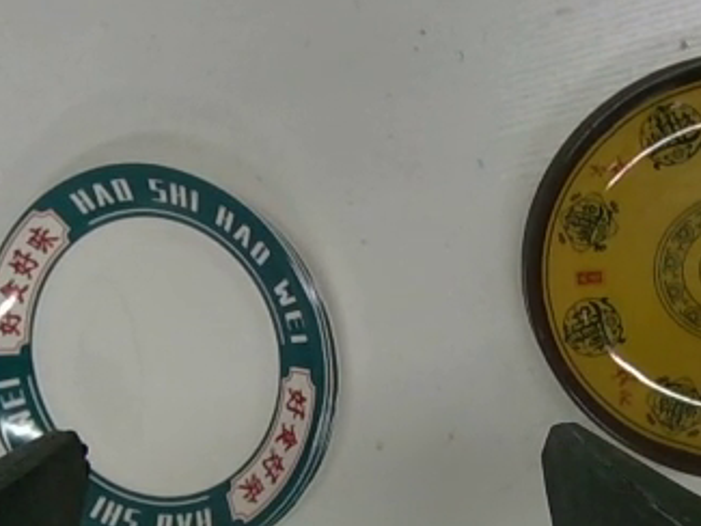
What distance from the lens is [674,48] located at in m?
0.33

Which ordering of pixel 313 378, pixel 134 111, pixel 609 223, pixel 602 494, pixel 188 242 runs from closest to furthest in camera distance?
pixel 602 494 → pixel 609 223 → pixel 313 378 → pixel 188 242 → pixel 134 111

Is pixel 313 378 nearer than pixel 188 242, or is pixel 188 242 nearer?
pixel 313 378

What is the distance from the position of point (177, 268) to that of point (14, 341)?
0.10 metres

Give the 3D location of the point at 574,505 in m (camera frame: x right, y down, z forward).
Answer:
(0.034, 0.037, 0.128)

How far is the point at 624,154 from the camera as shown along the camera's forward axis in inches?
12.58

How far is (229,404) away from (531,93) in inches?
7.28

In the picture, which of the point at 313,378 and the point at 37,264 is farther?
the point at 37,264

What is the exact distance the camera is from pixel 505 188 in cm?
35.1

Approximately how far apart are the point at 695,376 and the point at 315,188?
0.17m

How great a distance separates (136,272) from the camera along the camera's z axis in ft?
1.28

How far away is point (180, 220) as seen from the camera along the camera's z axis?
1.234 ft

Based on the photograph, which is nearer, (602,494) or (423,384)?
(602,494)

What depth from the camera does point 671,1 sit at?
12.91 inches

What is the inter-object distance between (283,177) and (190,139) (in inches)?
1.94

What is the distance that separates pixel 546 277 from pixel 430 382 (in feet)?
0.23

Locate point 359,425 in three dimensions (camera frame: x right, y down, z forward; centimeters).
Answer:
(0.4, 7.3, 37.6)

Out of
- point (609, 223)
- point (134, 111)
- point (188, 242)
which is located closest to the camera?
point (609, 223)

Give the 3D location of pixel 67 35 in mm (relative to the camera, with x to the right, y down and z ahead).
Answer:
(-135, -108, 414)

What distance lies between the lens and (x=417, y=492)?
0.37 m

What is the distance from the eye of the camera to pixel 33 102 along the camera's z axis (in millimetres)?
422

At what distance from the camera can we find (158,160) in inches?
15.80

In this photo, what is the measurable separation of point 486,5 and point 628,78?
64mm
